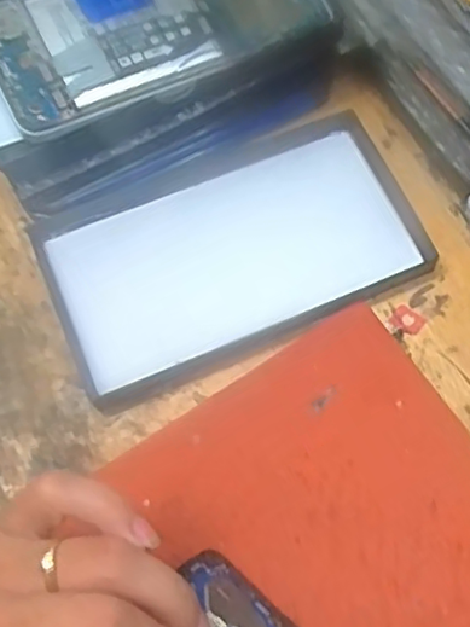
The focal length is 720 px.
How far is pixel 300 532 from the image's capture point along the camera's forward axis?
11.96 inches

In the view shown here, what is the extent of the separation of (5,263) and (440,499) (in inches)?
9.14

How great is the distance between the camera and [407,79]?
1.176 feet

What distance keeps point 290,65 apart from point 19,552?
25.4 cm

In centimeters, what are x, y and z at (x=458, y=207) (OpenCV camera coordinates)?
(11.6, -5.5, 36.4)

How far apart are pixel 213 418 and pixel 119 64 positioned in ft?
0.550

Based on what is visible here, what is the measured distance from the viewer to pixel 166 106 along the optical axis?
0.360m

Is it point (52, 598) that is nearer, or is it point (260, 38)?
point (52, 598)

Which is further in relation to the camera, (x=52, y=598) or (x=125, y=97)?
(x=125, y=97)

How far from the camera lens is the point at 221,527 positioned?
1.007 feet

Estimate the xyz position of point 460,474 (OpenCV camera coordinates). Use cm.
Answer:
(10.0, 7.1, 30.9)

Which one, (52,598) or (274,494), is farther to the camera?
(274,494)

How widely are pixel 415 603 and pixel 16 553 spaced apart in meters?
0.154

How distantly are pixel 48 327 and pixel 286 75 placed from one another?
0.562 feet

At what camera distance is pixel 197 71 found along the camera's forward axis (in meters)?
0.353

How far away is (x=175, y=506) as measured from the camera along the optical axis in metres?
0.310

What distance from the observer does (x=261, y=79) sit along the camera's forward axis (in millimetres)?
367

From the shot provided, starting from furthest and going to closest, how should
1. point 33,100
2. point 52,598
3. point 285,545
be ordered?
point 33,100
point 285,545
point 52,598

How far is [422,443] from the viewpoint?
316mm

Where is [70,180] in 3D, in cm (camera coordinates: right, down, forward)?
(-7.7, -6.4, 36.6)

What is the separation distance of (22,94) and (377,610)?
10.68 inches

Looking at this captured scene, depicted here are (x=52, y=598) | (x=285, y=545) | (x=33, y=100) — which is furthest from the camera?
(x=33, y=100)

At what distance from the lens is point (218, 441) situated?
0.319m
